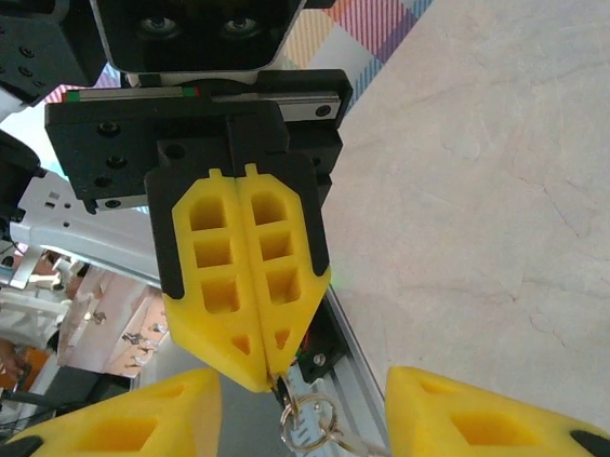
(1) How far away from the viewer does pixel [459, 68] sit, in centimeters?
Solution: 51.8 centimeters
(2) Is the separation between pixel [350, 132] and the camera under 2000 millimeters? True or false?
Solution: True
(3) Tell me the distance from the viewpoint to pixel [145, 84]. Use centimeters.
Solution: 13.8 centimeters
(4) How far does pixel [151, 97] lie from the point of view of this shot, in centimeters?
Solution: 13.0 centimeters
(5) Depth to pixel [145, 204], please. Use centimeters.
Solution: 17.7 centimeters
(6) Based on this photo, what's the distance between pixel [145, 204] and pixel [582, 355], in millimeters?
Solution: 299 millimeters
